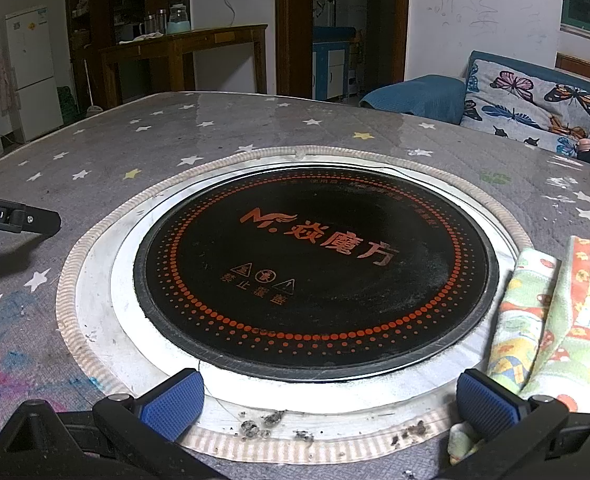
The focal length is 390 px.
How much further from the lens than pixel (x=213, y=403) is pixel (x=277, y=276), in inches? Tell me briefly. by 2.7 inches
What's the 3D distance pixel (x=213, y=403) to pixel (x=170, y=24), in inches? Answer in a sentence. They're about 102.0 inches apart.
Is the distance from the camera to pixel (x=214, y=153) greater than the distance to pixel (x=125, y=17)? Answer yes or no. no
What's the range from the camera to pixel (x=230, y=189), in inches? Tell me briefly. Depth: 12.2 inches.
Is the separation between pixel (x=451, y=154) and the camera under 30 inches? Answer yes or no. yes
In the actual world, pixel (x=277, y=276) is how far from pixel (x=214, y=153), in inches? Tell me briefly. Straight line: 8.3 inches.
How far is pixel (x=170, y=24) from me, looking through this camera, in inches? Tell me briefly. Looks like 84.0 inches.
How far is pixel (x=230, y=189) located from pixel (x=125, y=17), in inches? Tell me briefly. Roughly 175.4 inches in a straight line.
